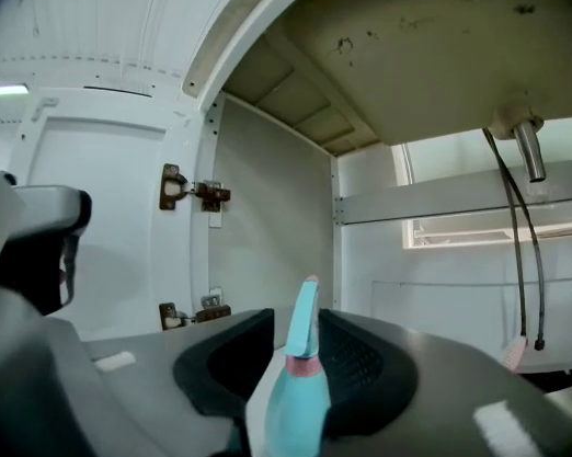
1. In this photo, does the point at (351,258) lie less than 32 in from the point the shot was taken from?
yes
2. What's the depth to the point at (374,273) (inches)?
17.1 in
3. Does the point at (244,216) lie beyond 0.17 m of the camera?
yes
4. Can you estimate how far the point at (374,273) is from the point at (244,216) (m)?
0.391 m
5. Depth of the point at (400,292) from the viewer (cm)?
37.5 cm
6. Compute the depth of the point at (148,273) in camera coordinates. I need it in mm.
173 mm
